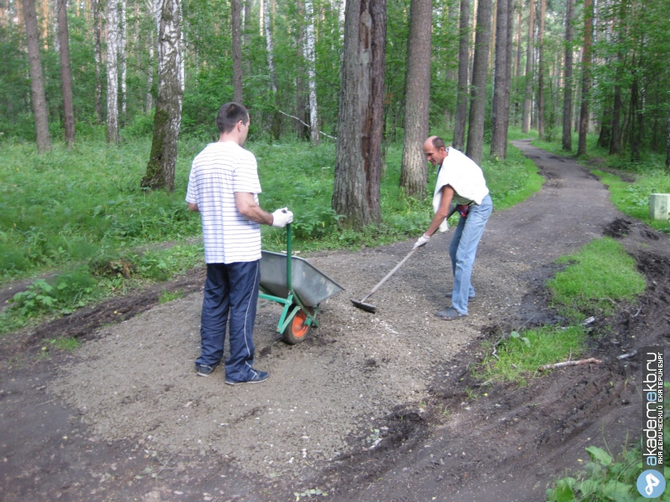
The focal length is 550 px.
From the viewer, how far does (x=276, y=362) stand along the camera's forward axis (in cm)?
467

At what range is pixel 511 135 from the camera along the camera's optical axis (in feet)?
149

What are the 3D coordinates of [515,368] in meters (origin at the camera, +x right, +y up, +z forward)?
(1.59, -1.03, 4.80)

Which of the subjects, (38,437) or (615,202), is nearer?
(38,437)

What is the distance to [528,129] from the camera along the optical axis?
165 ft

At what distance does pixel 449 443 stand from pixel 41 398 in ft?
10.2

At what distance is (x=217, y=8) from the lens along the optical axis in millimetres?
27906

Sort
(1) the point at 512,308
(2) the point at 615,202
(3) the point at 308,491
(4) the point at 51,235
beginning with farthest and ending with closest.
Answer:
1. (2) the point at 615,202
2. (4) the point at 51,235
3. (1) the point at 512,308
4. (3) the point at 308,491

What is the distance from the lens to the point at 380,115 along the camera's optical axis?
891 centimetres

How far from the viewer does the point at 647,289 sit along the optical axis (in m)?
6.97

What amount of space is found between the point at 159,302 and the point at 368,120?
452cm

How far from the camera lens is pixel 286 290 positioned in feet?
15.3

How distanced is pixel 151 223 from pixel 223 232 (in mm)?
5941

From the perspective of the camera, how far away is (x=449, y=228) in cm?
1006

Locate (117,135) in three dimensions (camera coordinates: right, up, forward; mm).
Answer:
(-8973, 4789, 22531)

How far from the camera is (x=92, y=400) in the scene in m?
4.16

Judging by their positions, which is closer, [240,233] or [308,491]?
[308,491]

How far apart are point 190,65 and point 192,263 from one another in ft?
84.0

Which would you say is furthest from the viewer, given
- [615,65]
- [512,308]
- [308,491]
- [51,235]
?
[615,65]

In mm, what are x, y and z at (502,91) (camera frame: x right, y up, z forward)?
(6712, 6377, 21812)

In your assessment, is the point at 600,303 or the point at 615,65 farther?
the point at 615,65

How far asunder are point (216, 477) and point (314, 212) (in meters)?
6.04

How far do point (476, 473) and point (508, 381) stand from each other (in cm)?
140
